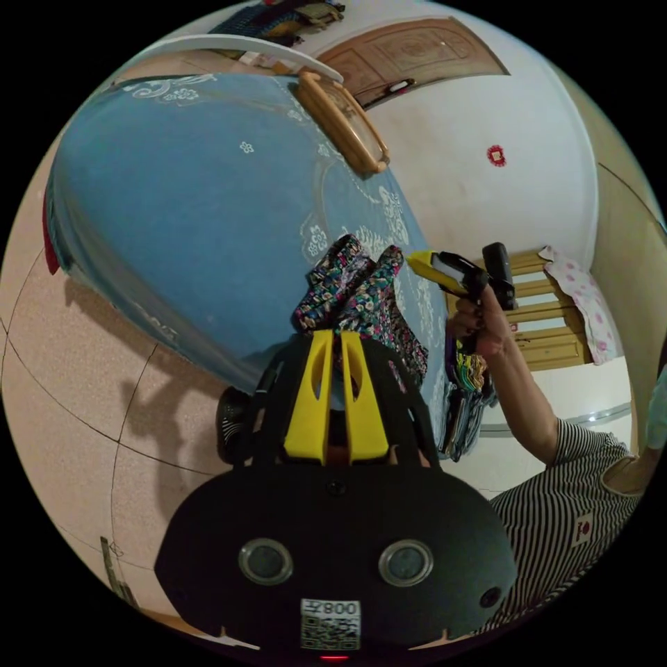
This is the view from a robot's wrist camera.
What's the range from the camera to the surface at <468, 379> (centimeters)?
133.8 centimeters
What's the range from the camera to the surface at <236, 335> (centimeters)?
24.6 centimeters
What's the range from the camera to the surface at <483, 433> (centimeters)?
190.6 centimeters
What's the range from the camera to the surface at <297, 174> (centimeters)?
33.0 centimeters
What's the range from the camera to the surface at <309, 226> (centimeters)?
35.2 centimeters
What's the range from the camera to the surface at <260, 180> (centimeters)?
25.7 centimeters
